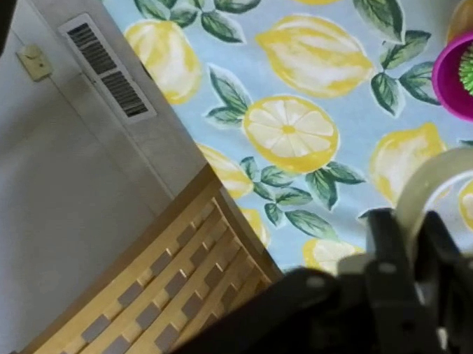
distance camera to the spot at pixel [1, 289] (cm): 134
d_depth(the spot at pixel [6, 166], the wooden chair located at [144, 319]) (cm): 54
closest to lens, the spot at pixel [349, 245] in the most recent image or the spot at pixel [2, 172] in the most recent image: spot at pixel [349, 245] in the most recent image
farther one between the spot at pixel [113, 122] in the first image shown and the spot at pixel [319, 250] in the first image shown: spot at pixel [113, 122] in the first image shown
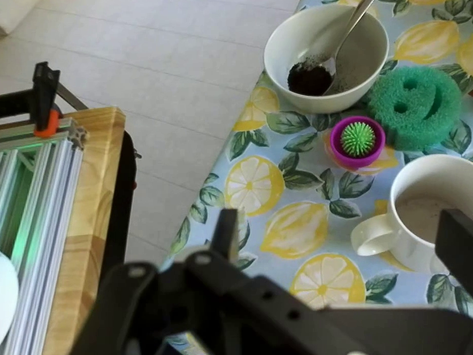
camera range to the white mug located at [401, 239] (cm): 32
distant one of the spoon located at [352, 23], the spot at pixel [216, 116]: spot at pixel [216, 116]
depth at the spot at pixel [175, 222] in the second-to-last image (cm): 89
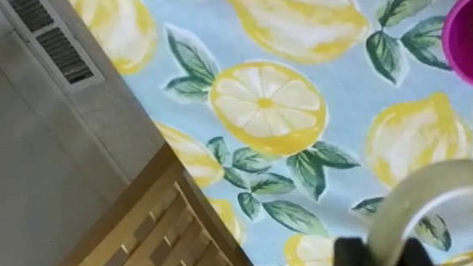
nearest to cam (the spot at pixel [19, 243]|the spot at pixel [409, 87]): spot at pixel [409, 87]
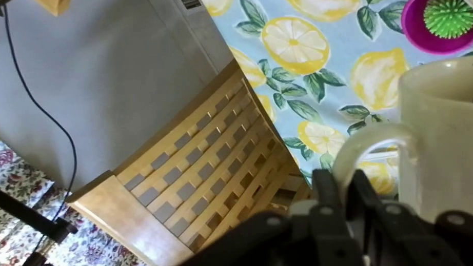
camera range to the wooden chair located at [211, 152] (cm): 94
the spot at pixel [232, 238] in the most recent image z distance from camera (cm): 11
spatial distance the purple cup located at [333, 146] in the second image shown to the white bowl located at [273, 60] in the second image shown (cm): 14
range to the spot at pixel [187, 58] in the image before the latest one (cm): 43
